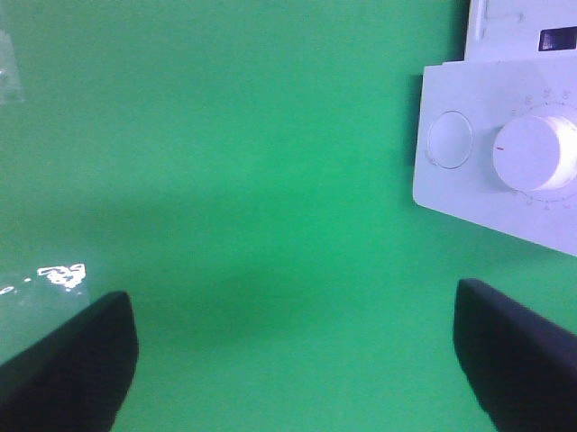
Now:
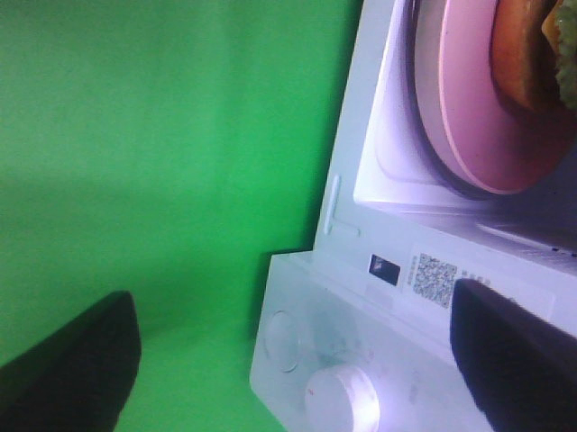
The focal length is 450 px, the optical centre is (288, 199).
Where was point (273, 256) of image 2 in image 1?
[425, 69]
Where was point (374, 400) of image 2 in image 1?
[575, 132]
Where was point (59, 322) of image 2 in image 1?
on the gripper
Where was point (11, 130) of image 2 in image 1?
out of view
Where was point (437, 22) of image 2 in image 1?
out of view
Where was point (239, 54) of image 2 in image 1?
out of view
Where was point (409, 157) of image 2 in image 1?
out of view
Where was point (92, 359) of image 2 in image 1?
on the gripper
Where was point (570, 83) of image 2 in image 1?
out of view
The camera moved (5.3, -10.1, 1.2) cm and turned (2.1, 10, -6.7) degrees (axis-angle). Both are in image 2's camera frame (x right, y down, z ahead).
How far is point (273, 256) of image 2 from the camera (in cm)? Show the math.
Match in image 1: (425, 69)
Lens distortion: small
With the camera's turn undone = (425, 69) rotated by (-2.1, -10, 6.7) degrees = (354, 103)
Parallax in y = 103 - 256 = -153 px
Pixels from centre = 103 - 199 = -96 px
Depth = (focal length * move down - pixels from centre * move ahead) / parallax = (450 * (-10.1) - (-96) * 1.2) / (-153) = (-4545 - (-115.2)) / (-153) = -4429.8 / (-153) = 29.0 cm
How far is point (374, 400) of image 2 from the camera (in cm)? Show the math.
Match in image 1: (575, 132)
Lens distortion: small
With the camera's turn undone = (575, 132) rotated by (-2.1, -10, 6.7) degrees = (478, 180)
Parallax in y = 180 - 400 = -220 px
Pixels from centre = 180 - 199 = -19 px
Depth = (focal length * move down - pixels from centre * move ahead) / parallax = (450 * (-10.1) - (-19) * 1.2) / (-220) = (-4545 - (-22.8)) / (-220) = -4522.2 / (-220) = 20.6 cm
